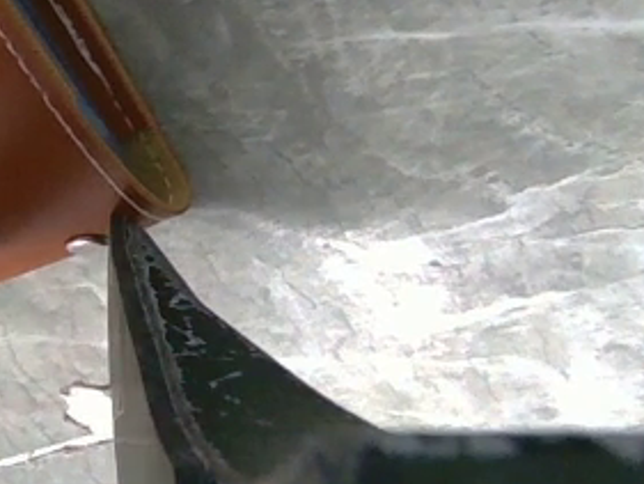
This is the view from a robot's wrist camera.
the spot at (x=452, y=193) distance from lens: 0.145 m
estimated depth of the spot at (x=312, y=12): 0.134 m
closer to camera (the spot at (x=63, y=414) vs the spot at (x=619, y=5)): the spot at (x=619, y=5)
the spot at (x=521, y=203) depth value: 0.144 m
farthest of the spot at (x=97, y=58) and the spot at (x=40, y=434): the spot at (x=40, y=434)
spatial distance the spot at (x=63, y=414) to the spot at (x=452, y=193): 0.088 m
